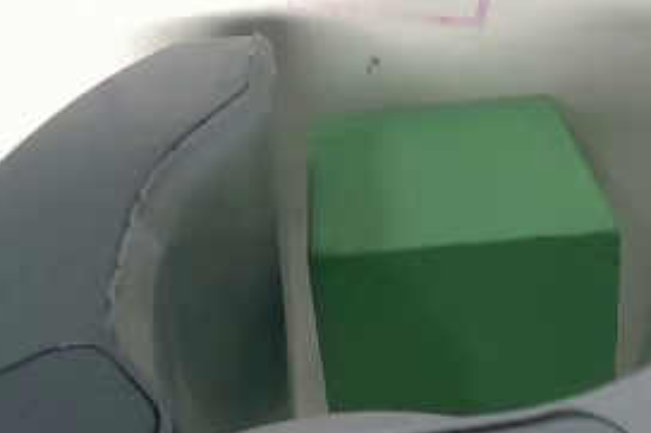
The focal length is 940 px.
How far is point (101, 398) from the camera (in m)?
0.072
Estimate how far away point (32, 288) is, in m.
0.082
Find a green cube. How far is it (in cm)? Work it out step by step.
Pixel: (463, 221)
Opposite edges: (311, 274), (618, 244)
Apparent size = √((618 − 311)² + (274 − 244)²) = 308 px
Physical size ≈ 3.9 cm
Depth = focal length × physical size ÷ apparent size = 940 × 3.9 ÷ 308 = 11.9 cm
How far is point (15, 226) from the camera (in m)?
0.089
